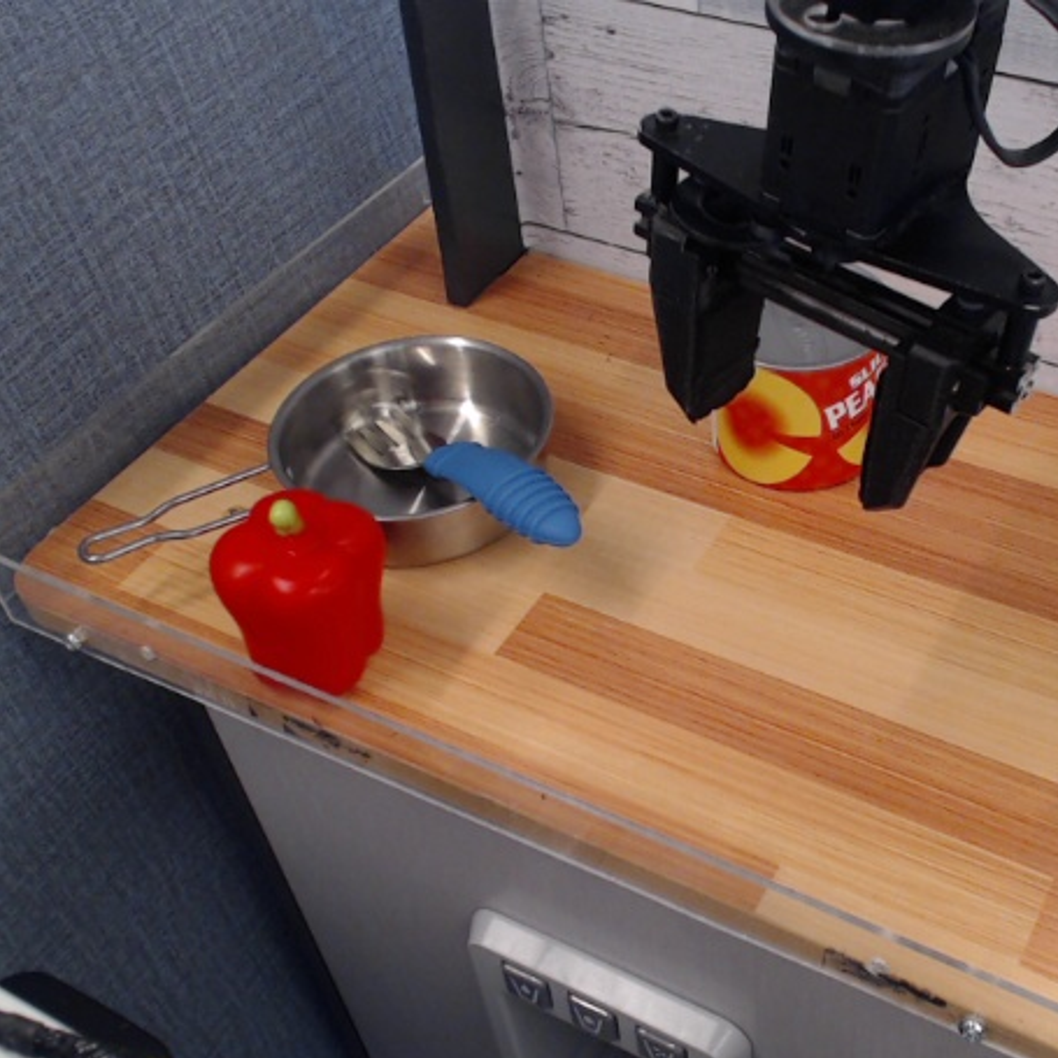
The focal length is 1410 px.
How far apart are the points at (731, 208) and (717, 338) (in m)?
0.032
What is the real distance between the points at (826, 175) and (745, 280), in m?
0.044
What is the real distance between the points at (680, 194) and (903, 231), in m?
0.055
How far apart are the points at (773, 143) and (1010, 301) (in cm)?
5.8
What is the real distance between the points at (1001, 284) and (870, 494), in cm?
6.2
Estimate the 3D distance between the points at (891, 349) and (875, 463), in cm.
2.9
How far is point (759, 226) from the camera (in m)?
0.323
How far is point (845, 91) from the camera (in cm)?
26.9
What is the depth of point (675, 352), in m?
0.335
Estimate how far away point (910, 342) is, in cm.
29.7
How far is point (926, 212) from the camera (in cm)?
29.9
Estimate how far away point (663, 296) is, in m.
0.326
